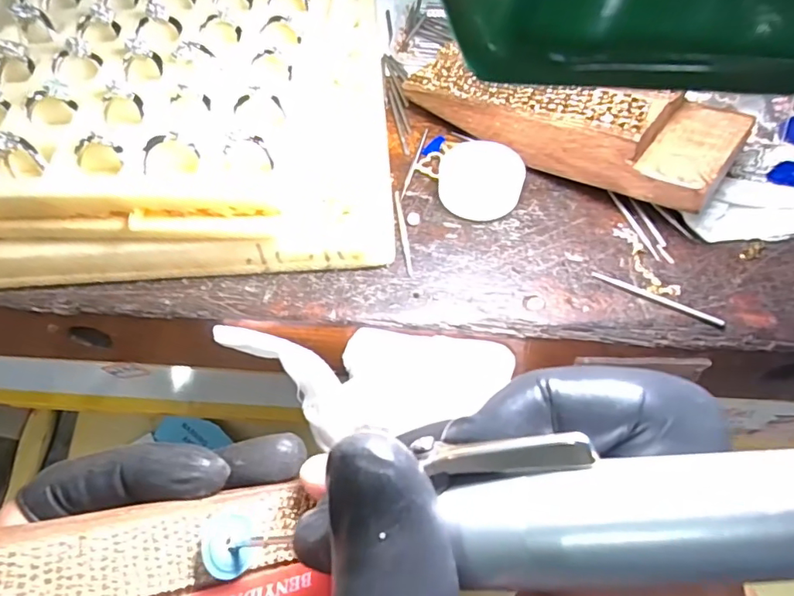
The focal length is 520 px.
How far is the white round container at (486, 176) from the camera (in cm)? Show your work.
Endpoints: (437, 178), (525, 178)
Actual size ≈ 3.5 cm
Apparent size = 525 - 437 = 88 px
Depth = focal length * actual size / apparent size = 520 * 3.5 / 88 = 20.7 cm
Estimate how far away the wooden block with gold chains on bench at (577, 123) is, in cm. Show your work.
Endpoints: (406, 78), (728, 169)
Actual size ≈ 13.1 cm
Apparent size = sqrt((728 - 406)^2 + (169 - 78)^2) = 335 px
Depth = focal length * actual size / apparent size = 520 * 13.1 / 335 = 20.3 cm
